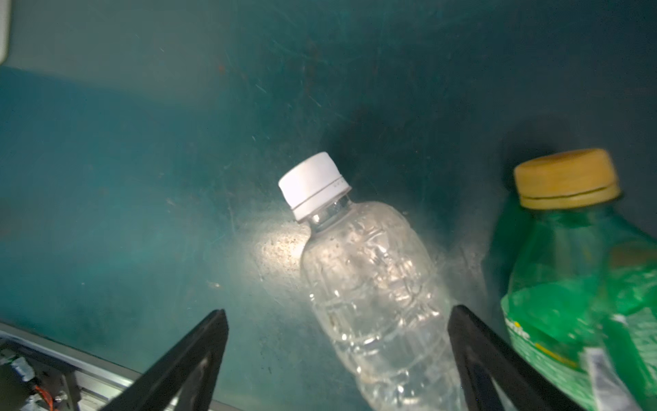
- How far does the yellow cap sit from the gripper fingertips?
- The Euclidean distance from the gripper fingertips to the yellow cap is 11.3 centimetres.
